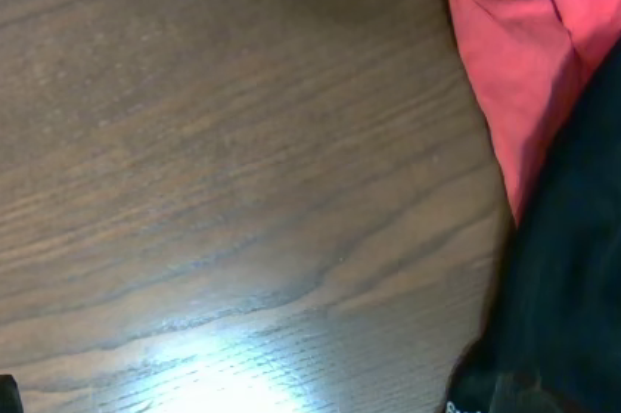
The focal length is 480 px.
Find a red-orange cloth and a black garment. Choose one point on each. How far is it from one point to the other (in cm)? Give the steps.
Red-orange cloth: pixel (540, 24), depth ≈ 22.7 cm
Black garment: pixel (596, 328), depth ≈ 24.0 cm
Offset across the image ≈ 15.2 cm
Depth offset = 24.0 - 22.7 = 1.3 cm
Distance = √(offset across the image² + depth offset²) = √(15.2² + 1.3²) = 15.3 cm
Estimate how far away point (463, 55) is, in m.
0.232
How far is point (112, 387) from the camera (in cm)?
26.5
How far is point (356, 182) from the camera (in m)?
0.246
